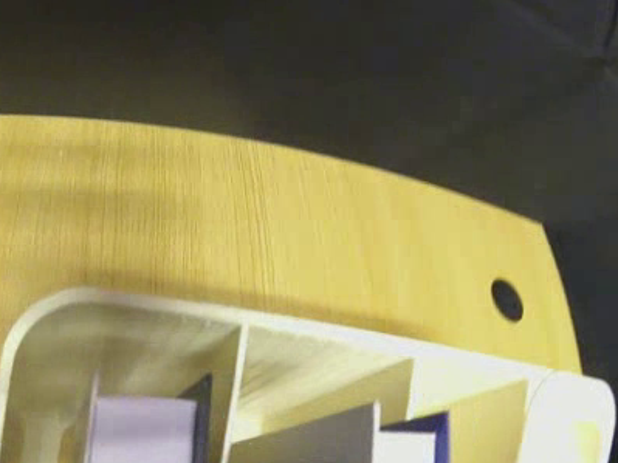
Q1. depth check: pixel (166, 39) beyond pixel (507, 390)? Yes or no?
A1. Yes.

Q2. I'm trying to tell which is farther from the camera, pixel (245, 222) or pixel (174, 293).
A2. Pixel (245, 222).

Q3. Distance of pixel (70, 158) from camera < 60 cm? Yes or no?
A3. Yes.

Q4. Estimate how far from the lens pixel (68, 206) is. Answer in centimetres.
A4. Approx. 37.2 cm.

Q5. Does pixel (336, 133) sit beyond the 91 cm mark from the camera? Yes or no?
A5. No.

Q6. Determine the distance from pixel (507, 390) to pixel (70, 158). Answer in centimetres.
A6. Approx. 38.7 cm.

